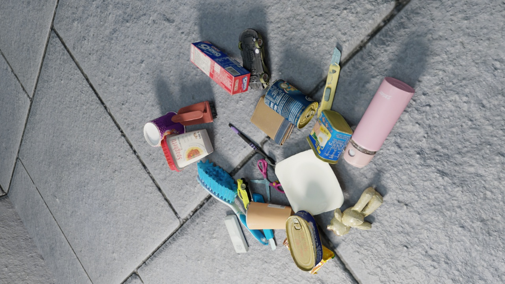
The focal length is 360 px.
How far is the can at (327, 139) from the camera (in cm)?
82.2
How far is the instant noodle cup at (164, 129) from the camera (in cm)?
117.4
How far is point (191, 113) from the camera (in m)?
1.060
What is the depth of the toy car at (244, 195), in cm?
105.6
